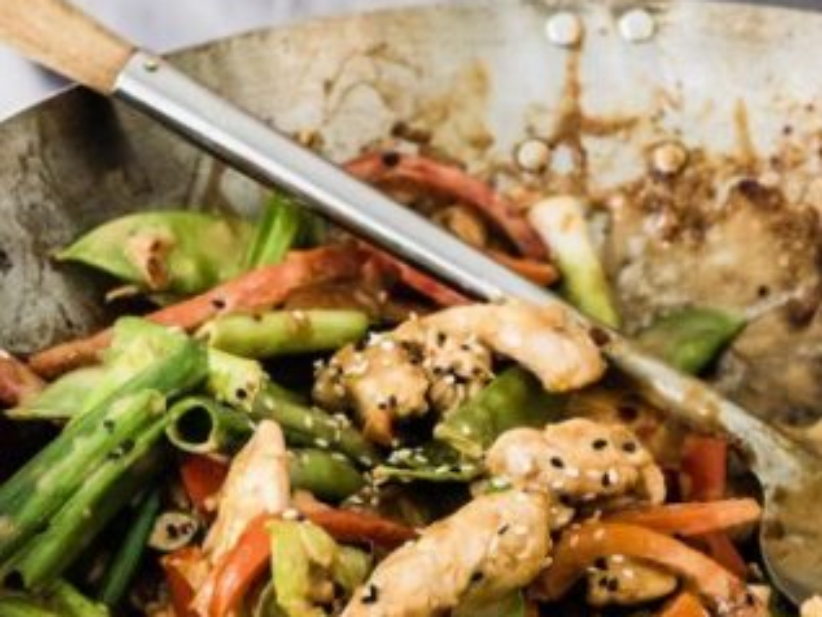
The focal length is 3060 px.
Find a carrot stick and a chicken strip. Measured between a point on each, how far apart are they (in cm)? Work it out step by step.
Carrot stick: at (219, 302), depth ≈ 81.7 cm
Chicken strip: at (452, 361), depth ≈ 79.7 cm
Difference across the image ≈ 6.5 cm
Depth difference = 81.7 - 79.7 = 2.0 cm
Straight-line distance = √(difference across the image² + depth difference²) = √(6.5² + 2.0²) = 6.8 cm
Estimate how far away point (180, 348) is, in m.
0.776
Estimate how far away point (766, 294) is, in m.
0.869
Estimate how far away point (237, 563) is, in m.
0.734
